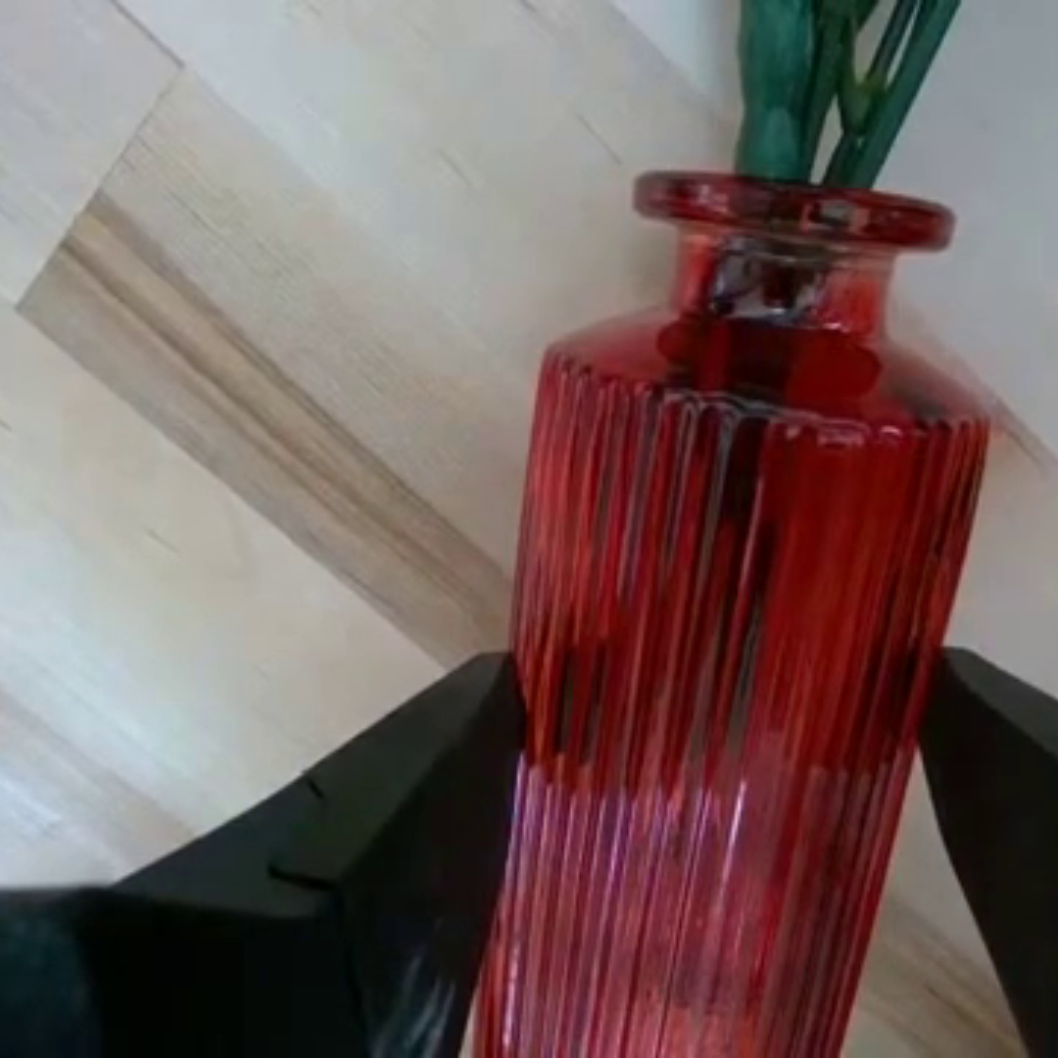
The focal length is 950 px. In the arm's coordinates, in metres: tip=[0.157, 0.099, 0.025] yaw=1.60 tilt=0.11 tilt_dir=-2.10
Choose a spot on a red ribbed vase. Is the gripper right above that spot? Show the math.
Red ribbed vase: at (715, 648)
Spot straight below the gripper: (725, 693)
Offset right in the image ≈ -0.001 m
Offset up in the image ≈ 0.010 m
Image right, in the arm's axes = (cos(yaw), sin(yaw)) = (cos(1.60), sin(1.60)) = (-0.029, 1.000)
Image up, in the arm's axes = (-sin(yaw), cos(yaw)) = (-1.000, -0.029)
Move = offset right × image right + offset up × image up = -0.001 × (-0.029, 1.000) + 0.010 × (-1.000, -0.029) = (-0.010, -0.001) m
New position = tip + move = (0.157, 0.099) + (-0.010, -0.001) = (0.147, 0.098) m
Length of the move = √((-0.010)² + (-0.001)²) = 0.010 m
Lined up (within 0.02 m)? 0.010 < 0.02, so yes
